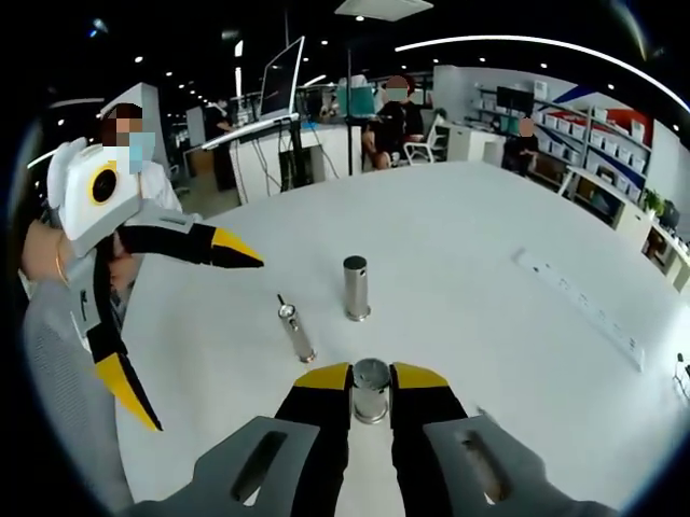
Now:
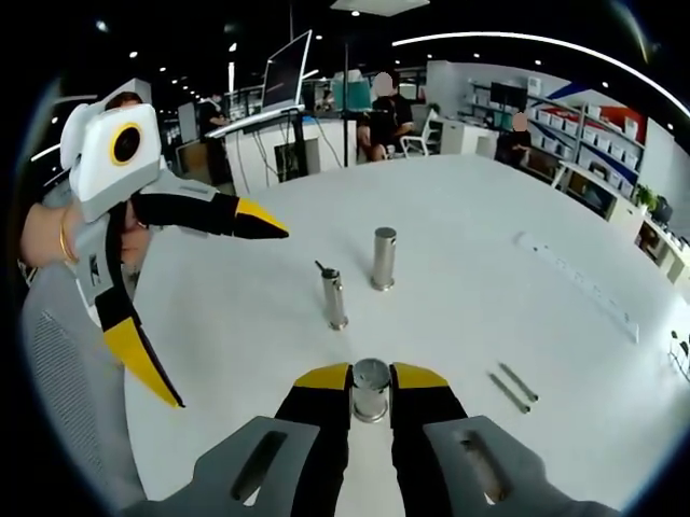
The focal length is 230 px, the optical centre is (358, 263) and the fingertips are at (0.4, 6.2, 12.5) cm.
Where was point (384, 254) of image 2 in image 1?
[355, 286]
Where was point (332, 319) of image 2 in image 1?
[299, 353]
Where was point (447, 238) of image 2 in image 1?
[437, 259]
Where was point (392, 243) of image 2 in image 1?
[362, 275]
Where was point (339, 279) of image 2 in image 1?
[295, 317]
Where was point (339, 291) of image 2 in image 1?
[296, 329]
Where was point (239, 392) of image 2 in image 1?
[220, 413]
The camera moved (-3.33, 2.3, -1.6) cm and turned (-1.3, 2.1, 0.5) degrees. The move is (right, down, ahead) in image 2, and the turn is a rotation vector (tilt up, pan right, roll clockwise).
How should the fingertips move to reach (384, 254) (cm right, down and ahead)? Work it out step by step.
Match in image 1: (355, 286)
Lens distortion: small
With the camera's turn undone = (355, 286) rotated by (1.3, -2.1, -0.5) degrees = (347, 281)
Shift in x = 347 - 384 = -37 px
Pixels from centre = 347 - 358 = -11 px
Depth = (focal length * move right - pixels from centre * move ahead) / shift = (230 * (-3.33) - (-11) * (-1.6)) / (-37) = (-765.9 - 17.6) / (-37) = -783.5 / (-37) = 21.2 cm
Right of the camera = (x - centre x) * depth / focal length = (384 - 358) * 21.2 / 230 = 2.4 cm
Down from the camera = (y - centre y) * depth / focal length = (254 - 263) * 21.2 / 230 = -0.8 cm
Offset = (right, down, depth) - fingertips = (2.4, -0.8, 21.2) - (0.4, 6.2, 12.5) = (2.0, -7.0, 8.7) cm
Between the fingers? no
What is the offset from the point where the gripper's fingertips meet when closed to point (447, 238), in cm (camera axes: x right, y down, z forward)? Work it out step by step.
Match in image 1: (437, 259)
Lens distortion: too large to triangulate
Depth ~ 31.3 cm
Right of the camera ~ 12.8 cm
Down from the camera ~ -3.5 cm
Offset = (right, down, depth) - fingertips = (12.8, -3.5, 31.3) - (0.4, 6.2, 12.5) = (12.4, -9.7, 18.8) cm
Between the fingers? no
